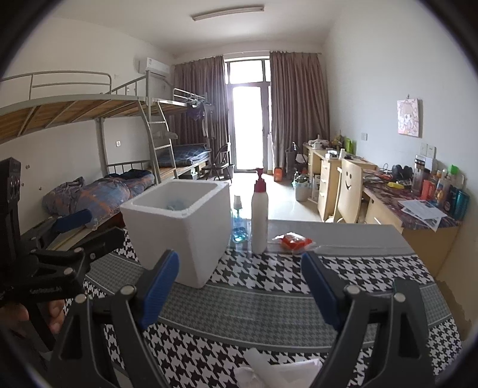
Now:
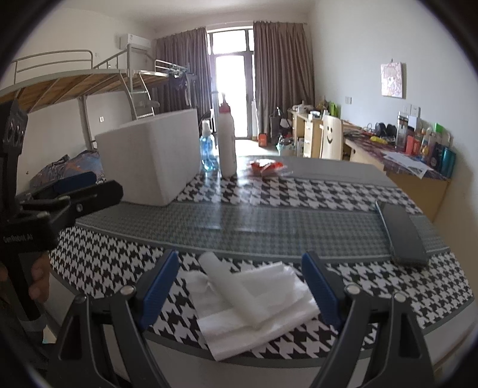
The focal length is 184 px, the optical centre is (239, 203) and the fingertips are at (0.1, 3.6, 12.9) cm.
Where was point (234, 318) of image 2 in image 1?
out of view
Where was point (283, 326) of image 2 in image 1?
out of view
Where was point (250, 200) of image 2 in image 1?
[283, 287]
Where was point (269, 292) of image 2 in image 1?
[300, 378]
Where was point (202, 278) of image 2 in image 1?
[248, 370]
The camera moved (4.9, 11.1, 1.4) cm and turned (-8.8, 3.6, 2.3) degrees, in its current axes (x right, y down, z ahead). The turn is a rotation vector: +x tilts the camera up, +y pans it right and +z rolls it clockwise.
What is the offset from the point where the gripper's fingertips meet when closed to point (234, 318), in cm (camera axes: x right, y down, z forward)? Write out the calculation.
In image 1: out of view, so can't triangulate
Depth ≈ 14.5 cm
Right of the camera ≈ -0.5 cm
Down from the camera ≈ 10.5 cm
From the fingertips = (right, down, depth) - fingertips = (-0.5, 10.5, 14.5) - (0.1, 3.6, 12.9) = (-0.6, 6.9, 1.6) cm
Between the fingers? no
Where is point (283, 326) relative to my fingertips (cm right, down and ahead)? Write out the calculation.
In image 1: out of view, so can't triangulate
Depth ≈ 13.1 cm
Right of the camera ≈ 3.9 cm
Down from the camera ≈ 10.7 cm
From the fingertips = (right, down, depth) - fingertips = (3.9, 10.7, 13.1) - (0.1, 3.6, 12.9) = (3.8, 7.1, 0.2) cm
Between the fingers? no
